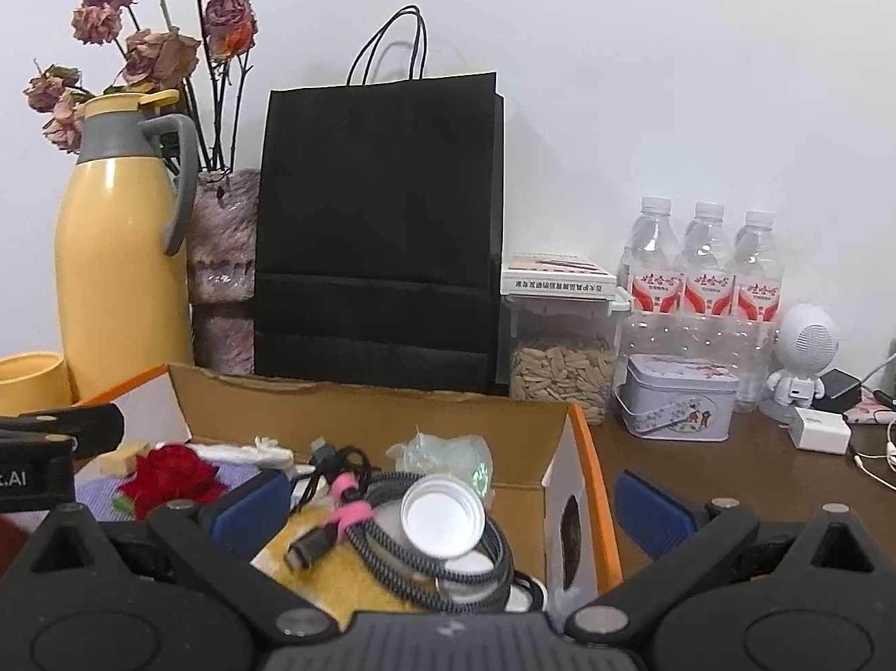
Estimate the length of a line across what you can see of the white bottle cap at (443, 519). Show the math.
True size: about 4.2 cm
Opposite edges: (408, 489), (475, 546)
Size in pixels = sqrt((475 - 408)^2 + (546 - 489)^2) = 88 px
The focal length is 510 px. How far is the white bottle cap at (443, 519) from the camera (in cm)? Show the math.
Depth = focal length * true size / size in pixels = 510 * 4.2 / 88 = 24.3 cm
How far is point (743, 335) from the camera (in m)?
0.50
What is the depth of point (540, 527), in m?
0.32
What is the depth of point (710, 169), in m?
0.51
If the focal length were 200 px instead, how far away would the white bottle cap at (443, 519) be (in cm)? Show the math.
Depth = focal length * true size / size in pixels = 200 * 4.2 / 88 = 9.5 cm
